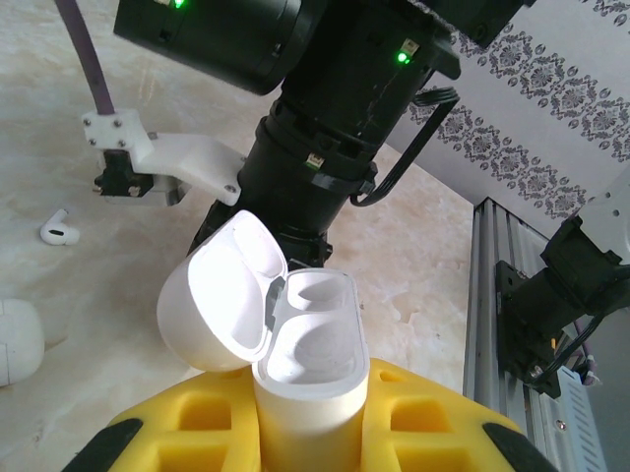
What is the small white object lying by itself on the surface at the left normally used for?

listening to audio

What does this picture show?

A yellow gripper holds an open white earbud case over a marbled surface, with a black robot arm just beyond it and a loose earbud to the left.

Find the real distance, not the image one, between the charging case at (307, 387) and the surface at (606, 102).

approx. 734 mm

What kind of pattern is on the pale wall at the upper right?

It has bands of dark, ornate floral-style motifs on a light background.

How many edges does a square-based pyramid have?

eight

